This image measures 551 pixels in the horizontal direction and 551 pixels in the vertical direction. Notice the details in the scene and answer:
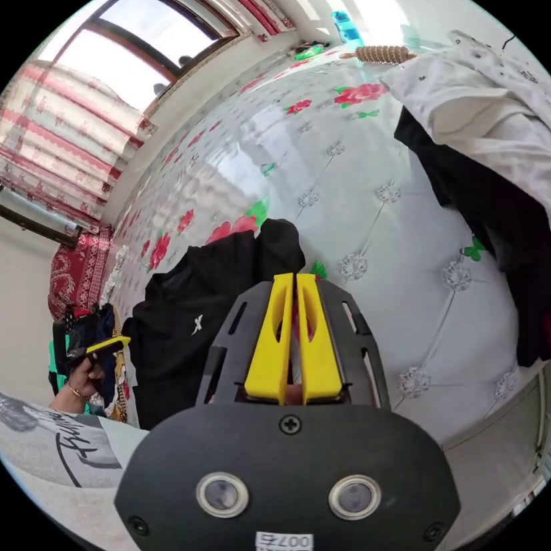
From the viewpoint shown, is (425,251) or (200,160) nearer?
(425,251)

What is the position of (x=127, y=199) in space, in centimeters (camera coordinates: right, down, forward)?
(-171.5, -87.9, 167.0)

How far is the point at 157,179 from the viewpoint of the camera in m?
1.14

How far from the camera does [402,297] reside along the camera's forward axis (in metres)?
0.18

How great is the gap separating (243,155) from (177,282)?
41.0cm

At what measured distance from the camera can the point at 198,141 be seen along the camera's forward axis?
34.91 inches

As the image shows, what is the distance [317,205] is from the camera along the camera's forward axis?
287 mm

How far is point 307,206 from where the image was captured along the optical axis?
0.30 metres

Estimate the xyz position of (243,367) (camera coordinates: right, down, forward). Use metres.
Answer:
(-0.012, 0.035, 0.066)

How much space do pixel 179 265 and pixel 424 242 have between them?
51.7 cm

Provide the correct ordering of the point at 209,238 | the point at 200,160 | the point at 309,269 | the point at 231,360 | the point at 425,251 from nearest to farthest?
1. the point at 231,360
2. the point at 425,251
3. the point at 309,269
4. the point at 209,238
5. the point at 200,160

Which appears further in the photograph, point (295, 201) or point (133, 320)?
point (133, 320)

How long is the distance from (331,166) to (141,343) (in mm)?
684

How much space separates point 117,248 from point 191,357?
64.36 inches

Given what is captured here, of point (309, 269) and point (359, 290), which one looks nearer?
point (359, 290)

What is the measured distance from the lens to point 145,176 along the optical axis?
1.52m

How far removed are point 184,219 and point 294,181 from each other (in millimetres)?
404

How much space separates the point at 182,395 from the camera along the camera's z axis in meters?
0.32

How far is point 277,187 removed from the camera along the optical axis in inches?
13.98

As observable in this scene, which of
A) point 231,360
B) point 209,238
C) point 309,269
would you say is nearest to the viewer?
point 231,360

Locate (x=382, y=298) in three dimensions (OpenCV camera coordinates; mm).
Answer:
(124, 26, 194)

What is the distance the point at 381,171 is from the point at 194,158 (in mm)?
885

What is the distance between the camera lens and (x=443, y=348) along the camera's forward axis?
0.452ft
